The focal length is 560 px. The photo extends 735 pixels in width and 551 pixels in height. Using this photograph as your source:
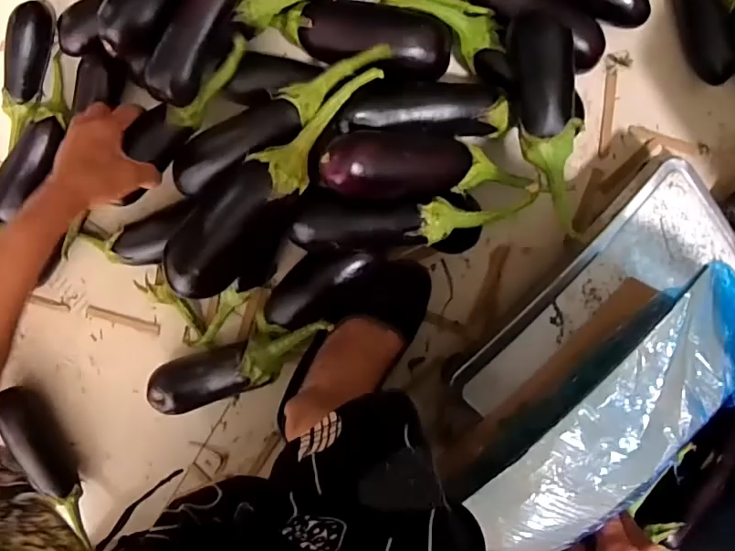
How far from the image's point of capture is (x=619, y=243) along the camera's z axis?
1.658 ft

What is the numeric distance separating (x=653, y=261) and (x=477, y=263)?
19.1cm

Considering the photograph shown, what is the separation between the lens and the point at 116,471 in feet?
2.249

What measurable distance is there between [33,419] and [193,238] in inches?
14.35

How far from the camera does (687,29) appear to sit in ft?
1.690

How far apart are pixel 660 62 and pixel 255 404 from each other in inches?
24.43

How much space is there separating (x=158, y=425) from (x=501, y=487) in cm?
49.0

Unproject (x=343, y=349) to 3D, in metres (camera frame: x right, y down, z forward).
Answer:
(-0.024, 0.076, 0.569)

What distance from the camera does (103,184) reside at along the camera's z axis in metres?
0.423

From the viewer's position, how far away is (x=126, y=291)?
0.610 metres

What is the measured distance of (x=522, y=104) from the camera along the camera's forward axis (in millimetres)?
464

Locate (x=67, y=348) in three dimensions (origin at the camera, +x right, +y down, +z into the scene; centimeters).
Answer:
(-37.1, 9.8, 62.5)

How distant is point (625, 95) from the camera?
1.836 ft

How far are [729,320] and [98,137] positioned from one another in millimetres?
501

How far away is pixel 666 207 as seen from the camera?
0.495 m

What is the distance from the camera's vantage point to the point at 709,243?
0.502m

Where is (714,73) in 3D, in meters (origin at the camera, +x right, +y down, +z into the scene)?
(0.401, -0.213, 0.514)
